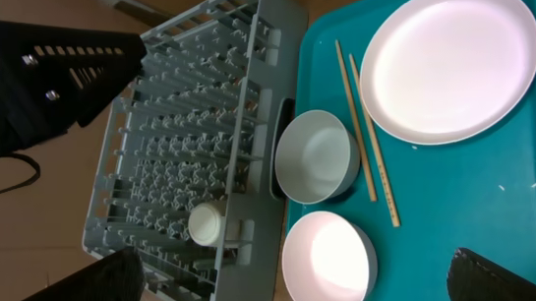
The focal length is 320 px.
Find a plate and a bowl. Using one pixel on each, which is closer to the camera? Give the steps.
Plate: pixel (450, 60), depth ~ 35.9 cm
Bowl: pixel (318, 156), depth ~ 45.4 cm
Compare the depths: 35.9 < 45.4
Closer: plate
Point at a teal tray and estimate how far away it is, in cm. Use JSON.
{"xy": [459, 212], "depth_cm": 32.6}
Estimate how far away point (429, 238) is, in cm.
34.0
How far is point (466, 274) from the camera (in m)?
0.086
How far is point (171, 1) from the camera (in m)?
0.832
